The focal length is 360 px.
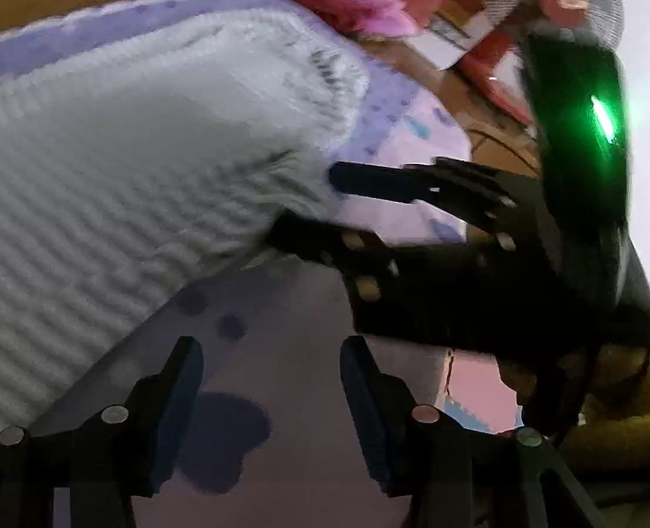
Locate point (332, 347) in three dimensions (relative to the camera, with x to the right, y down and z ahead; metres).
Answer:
(0.004, 0.041, 0.176)

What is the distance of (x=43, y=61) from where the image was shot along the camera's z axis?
0.165 meters

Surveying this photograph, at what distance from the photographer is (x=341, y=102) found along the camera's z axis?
30.5cm

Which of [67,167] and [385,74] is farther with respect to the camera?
[385,74]

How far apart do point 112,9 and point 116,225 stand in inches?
10.33

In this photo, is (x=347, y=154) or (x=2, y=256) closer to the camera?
(x=2, y=256)

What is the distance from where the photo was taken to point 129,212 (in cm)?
14.9

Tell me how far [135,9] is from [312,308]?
1.069ft

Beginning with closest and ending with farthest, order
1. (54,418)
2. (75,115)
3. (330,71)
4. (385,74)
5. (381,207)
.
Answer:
1. (54,418)
2. (75,115)
3. (381,207)
4. (330,71)
5. (385,74)

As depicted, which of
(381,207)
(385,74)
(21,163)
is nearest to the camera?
(21,163)

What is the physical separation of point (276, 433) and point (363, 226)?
14.4 cm

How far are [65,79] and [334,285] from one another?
214mm

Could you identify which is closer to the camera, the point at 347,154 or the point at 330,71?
the point at 347,154

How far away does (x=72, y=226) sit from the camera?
0.427 feet

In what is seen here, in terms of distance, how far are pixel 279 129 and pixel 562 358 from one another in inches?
8.49

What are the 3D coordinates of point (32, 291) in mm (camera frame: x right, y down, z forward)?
(-112, 12, 107)

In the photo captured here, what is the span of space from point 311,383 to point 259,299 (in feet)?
0.151

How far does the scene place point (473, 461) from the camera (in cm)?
7.0

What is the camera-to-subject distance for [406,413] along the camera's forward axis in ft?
0.270

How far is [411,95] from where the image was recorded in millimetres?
450

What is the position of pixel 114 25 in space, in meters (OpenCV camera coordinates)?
(-0.173, -0.206, 0.222)

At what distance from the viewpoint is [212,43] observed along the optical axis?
0.262m

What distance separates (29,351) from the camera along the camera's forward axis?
3.78 inches
